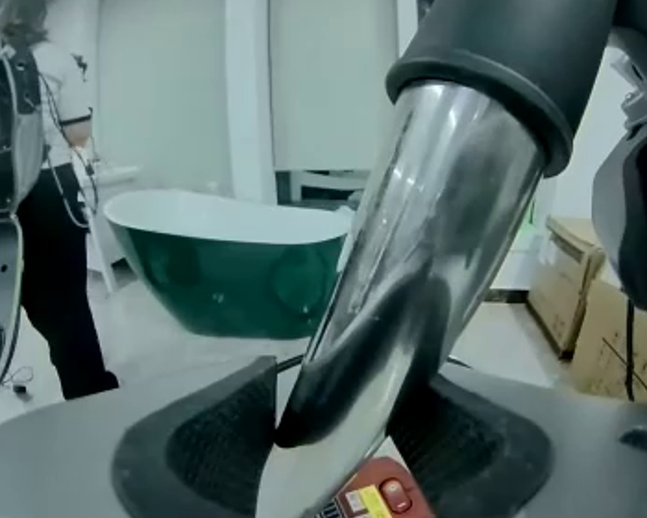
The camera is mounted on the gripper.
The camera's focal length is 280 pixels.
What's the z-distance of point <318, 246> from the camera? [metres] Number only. 1.1
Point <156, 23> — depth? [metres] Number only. 1.5
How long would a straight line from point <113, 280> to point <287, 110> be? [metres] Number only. 1.6
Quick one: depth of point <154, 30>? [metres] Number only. 1.5
